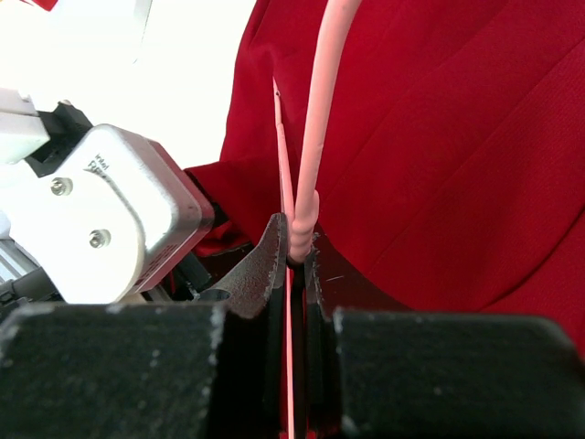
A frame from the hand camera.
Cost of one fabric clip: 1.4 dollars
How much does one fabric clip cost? One fabric clip costs 1.4 dollars.
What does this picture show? It shows a black gripper holding a slim pink item, with red cloth behind it and a white mechanical part to the left.
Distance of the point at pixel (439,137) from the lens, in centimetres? About 24.5 centimetres.
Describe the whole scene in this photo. A dark gripper at the bottom of the view is closed around a thin pink rod-like item that looks like part of a hanger. Behind it is a large spread of deep red fabric, with a bright white area at the upper left. A white and grey mechanical part with visible screws sits on the left side.
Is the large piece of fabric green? No, the fabric is deep red.
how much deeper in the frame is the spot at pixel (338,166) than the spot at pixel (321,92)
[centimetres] About 18.7 centimetres further away.
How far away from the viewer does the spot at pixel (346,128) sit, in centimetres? Approximately 27.7 centimetres.
